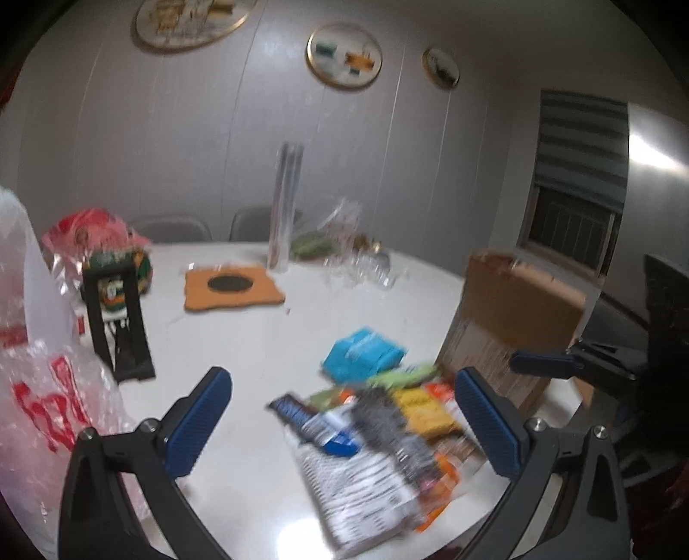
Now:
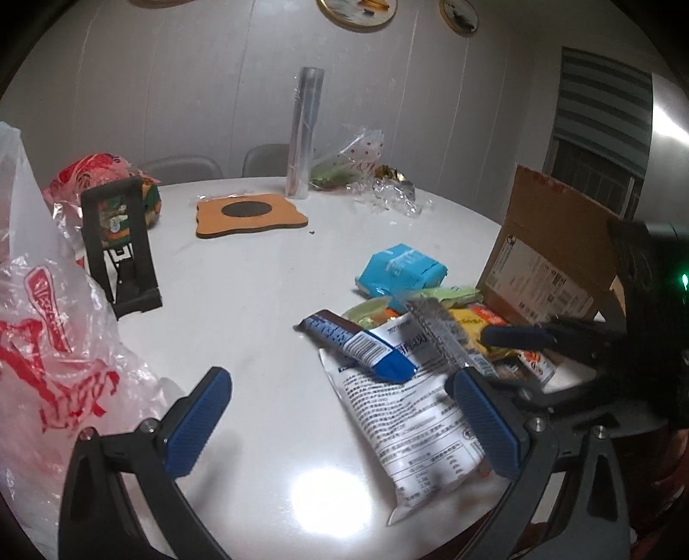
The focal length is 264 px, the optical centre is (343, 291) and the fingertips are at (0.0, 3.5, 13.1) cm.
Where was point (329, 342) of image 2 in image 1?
[292, 421]
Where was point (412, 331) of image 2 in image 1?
[359, 416]
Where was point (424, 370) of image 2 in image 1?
[367, 447]
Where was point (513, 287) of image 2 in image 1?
[466, 364]
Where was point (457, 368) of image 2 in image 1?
[389, 451]
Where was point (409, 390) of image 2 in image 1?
[352, 463]
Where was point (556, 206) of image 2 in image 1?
[504, 291]
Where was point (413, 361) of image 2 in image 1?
[358, 440]
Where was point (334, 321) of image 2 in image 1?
[296, 405]
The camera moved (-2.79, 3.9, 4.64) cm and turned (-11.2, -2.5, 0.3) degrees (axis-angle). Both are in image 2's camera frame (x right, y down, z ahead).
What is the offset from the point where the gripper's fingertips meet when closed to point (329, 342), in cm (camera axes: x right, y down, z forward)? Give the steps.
Match in image 1: (292, 421)
Lens distortion: too large to triangulate
Estimated depth ≈ 20.6 cm
Right of the camera = (x - centre x) × depth / focal length = (329 - 343) × 20.6 / 264 = -1.1 cm
Down from the camera = (y - centre y) × depth / focal length = (342 - 291) × 20.6 / 264 = 4.0 cm
Offset = (right, down, depth) - fingertips = (-1.1, 4.0, 20.6) - (0.0, 3.5, 13.1) = (-1.1, 0.5, 7.5) cm
Between the fingers? no
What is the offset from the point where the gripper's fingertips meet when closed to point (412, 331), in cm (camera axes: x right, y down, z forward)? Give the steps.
Match in image 1: (359, 416)
Lens distortion: small
With the camera's turn undone = (359, 416) rotated by (11.2, 2.5, -0.3) degrees = (370, 358)
Parallax in x = 370 - 412 = -42 px
Pixels from centre = 370 - 343 = 27 px
Depth = (focal length × move right - pixels from centre × move ahead) / parallax = (264 × (-2.79) - 27 × 4.64) / (-42) = (-736.56 - 125.28) / (-42) = -861.84 / (-42) = 20.5 cm
Right of the camera ≈ 5.6 cm
Down from the camera ≈ 3.2 cm
Offset = (right, down, depth) - fingertips = (5.6, 3.2, 20.5) - (0.0, 3.5, 13.1) = (5.6, -0.3, 7.4) cm
Between the fingers? no
